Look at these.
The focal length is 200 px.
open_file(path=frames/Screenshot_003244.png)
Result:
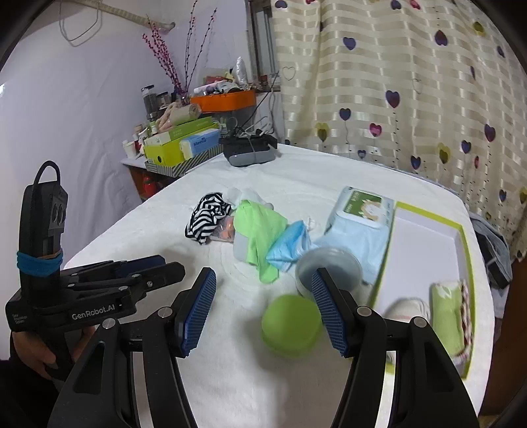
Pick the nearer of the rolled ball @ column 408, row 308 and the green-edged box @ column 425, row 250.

The rolled ball

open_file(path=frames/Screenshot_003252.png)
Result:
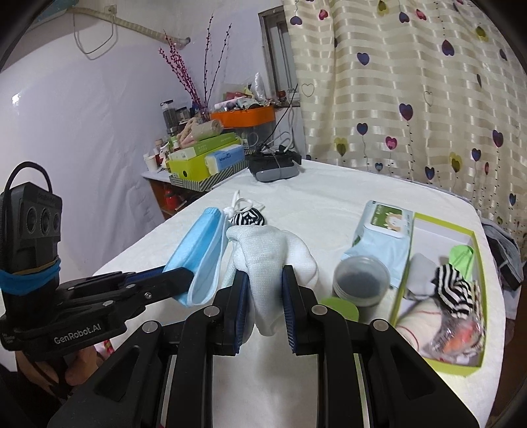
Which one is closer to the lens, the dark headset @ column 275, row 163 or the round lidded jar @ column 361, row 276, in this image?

The round lidded jar

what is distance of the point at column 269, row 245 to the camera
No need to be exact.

117 millimetres

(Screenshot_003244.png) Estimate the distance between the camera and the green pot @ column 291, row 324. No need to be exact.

151 millimetres

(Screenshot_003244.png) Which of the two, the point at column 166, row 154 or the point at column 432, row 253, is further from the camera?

The point at column 166, row 154

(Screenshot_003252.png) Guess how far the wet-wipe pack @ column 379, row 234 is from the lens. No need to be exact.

244 millimetres

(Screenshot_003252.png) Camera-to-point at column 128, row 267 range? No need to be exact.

362 millimetres

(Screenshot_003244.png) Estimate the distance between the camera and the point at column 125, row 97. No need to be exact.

806 millimetres

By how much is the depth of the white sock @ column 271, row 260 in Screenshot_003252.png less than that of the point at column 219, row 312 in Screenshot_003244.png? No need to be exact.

115 millimetres

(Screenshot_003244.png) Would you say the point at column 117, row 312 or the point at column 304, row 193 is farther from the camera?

The point at column 304, row 193

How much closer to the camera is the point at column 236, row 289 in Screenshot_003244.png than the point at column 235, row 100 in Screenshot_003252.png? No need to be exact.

551 millimetres

